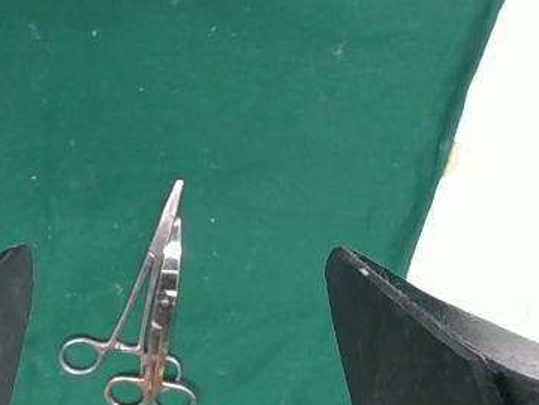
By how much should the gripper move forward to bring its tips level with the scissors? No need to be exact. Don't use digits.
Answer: eight centimetres
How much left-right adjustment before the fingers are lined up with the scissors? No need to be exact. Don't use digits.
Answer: left one centimetre
